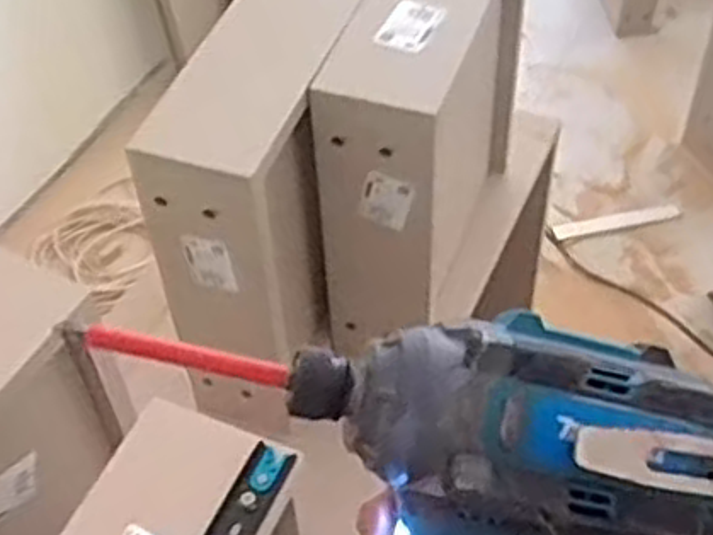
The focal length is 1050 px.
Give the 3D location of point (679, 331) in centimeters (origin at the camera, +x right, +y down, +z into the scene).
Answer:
(57.7, 11.4, 186.6)

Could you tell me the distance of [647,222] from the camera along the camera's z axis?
1946 mm

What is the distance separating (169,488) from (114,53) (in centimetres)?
186.4

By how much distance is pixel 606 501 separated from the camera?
0.931 feet

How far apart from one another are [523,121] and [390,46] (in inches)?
17.96

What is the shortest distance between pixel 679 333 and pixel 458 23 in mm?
1179

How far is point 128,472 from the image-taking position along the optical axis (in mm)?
601

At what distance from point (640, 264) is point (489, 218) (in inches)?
32.37

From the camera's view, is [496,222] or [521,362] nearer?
[521,362]

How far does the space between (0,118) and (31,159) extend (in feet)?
0.363

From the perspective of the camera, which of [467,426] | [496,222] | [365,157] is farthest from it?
[496,222]

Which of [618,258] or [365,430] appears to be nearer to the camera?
[365,430]

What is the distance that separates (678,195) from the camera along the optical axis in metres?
2.091

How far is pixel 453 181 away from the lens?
1139 millimetres

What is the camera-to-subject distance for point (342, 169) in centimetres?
86.5

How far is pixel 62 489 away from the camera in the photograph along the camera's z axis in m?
0.760

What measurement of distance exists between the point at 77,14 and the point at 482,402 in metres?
2.157

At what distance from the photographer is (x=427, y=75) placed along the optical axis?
807 millimetres

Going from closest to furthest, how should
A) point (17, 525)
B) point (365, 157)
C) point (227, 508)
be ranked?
point (227, 508), point (17, 525), point (365, 157)

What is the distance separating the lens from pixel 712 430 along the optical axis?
287 mm

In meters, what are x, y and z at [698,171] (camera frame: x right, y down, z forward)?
(0.671, -0.189, 2.046)

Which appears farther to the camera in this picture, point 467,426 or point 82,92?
point 82,92

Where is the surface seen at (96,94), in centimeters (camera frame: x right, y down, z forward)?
(-57.9, -38.4, 234.2)
